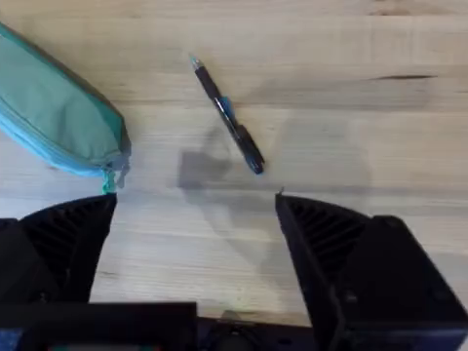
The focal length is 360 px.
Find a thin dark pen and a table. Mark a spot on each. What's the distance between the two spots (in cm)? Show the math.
Thin dark pen: at (227, 115), depth: about 37.4 cm
Table: at (383, 88), depth: about 35.9 cm
Offset across the image: about 15.8 cm
Depth offset = 37.4 - 35.9 = 1.5 cm
Total distance = sqrt(offset across the image^2 + depth offset^2) = sqrt(15.8^2 + 1.5^2) = 15.9 cm
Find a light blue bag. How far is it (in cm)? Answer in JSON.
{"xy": [13, 93], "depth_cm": 31.7}
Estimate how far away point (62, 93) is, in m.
0.344
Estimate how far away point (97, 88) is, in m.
0.396
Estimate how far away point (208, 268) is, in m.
0.412
